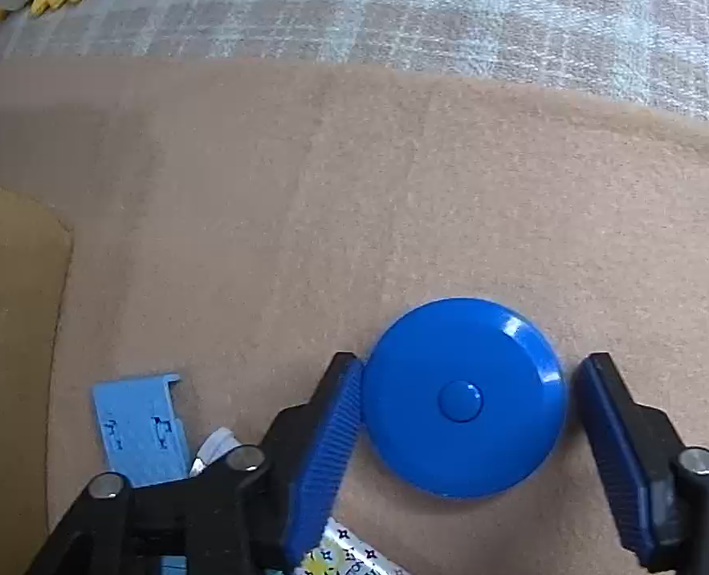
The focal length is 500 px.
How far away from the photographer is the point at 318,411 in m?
0.098

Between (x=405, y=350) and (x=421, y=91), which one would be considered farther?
(x=421, y=91)

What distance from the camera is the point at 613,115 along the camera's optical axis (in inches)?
4.80

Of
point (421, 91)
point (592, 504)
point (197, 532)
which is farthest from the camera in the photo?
point (421, 91)

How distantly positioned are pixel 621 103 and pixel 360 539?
0.478 feet

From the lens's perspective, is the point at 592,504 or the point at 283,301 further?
the point at 283,301

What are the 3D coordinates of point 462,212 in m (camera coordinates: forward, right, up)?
(0.132, 0.029, 0.021)

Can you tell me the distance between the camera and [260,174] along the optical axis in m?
0.153

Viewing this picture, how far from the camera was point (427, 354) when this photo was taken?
4.46 inches

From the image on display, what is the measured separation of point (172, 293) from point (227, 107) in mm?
65

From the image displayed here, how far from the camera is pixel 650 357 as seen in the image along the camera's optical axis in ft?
0.367

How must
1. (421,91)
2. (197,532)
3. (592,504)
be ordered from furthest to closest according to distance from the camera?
(421,91)
(592,504)
(197,532)

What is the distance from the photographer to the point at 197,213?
15.8 centimetres

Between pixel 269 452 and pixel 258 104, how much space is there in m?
0.116

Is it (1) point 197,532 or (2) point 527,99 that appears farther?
(2) point 527,99

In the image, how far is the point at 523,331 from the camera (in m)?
0.108

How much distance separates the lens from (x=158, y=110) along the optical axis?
17.2 cm

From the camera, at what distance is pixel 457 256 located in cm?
13.1

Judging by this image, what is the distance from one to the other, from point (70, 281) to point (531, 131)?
6.92 inches

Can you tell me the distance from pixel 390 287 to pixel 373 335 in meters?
0.014

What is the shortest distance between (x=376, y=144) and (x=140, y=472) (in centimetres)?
13.0

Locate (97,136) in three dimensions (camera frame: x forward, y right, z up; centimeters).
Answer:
(18.2, -11.1, 5.8)

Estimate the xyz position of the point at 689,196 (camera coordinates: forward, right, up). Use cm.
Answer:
(11.3, 9.2, 2.4)
